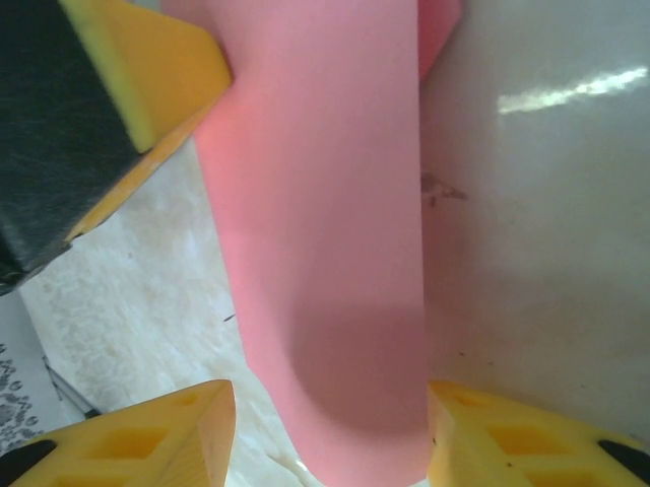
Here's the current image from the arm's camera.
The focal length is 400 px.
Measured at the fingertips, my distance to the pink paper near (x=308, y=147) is 0.060 m.
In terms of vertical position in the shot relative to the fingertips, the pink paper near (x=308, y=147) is further up.
